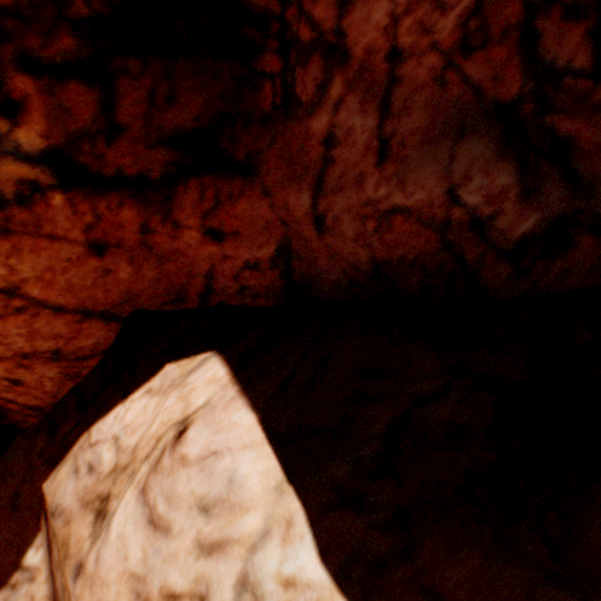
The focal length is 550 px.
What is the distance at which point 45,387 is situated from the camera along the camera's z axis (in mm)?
7141

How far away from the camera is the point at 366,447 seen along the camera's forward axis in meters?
3.96

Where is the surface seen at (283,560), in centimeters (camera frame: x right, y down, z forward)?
(-10, 176, 366)

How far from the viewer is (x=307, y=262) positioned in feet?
18.4

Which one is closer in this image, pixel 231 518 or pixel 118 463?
pixel 231 518

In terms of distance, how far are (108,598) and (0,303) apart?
3.15 meters

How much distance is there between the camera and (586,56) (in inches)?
160

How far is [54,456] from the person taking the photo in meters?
6.78

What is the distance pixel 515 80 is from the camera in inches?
162

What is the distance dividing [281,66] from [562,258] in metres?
2.95

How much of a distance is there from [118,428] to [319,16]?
4.33 meters

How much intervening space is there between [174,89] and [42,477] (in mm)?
4473

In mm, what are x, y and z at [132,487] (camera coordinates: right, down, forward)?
(-1428, 1664, 5029)

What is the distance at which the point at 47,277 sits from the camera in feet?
19.6

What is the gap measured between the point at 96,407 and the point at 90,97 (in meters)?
3.29

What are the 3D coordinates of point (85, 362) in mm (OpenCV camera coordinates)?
(-2402, 765, 6859)

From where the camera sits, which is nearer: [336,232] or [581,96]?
[581,96]

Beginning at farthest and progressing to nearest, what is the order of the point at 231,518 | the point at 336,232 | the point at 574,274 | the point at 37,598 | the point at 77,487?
the point at 37,598 → the point at 77,487 → the point at 336,232 → the point at 574,274 → the point at 231,518

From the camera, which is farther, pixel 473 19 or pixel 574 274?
pixel 574 274

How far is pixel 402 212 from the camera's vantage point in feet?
15.9

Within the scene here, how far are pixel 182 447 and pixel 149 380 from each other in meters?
1.60

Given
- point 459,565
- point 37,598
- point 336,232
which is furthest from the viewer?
point 37,598

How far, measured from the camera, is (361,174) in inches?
192
